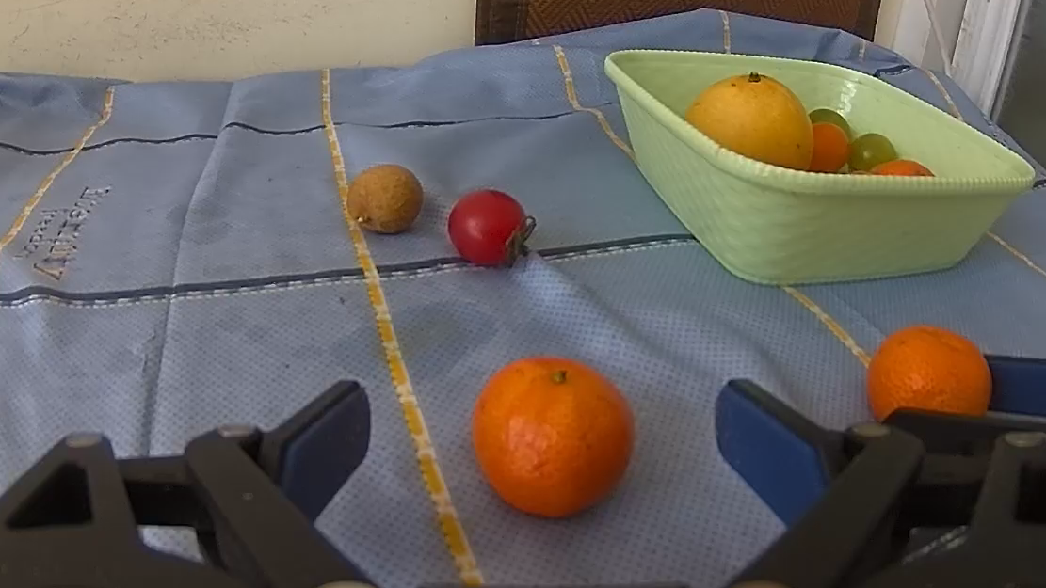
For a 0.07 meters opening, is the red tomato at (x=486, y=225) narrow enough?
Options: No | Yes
Yes

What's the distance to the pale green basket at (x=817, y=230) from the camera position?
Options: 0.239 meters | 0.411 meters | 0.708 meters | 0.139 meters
0.239 meters

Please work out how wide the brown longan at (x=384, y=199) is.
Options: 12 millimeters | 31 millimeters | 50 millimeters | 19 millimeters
31 millimeters

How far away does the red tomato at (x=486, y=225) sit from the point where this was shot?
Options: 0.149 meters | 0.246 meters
0.246 meters

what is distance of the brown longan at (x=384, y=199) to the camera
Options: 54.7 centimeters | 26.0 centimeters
26.0 centimeters

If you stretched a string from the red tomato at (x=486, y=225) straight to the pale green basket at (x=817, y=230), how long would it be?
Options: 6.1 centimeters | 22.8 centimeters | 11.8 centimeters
11.8 centimeters

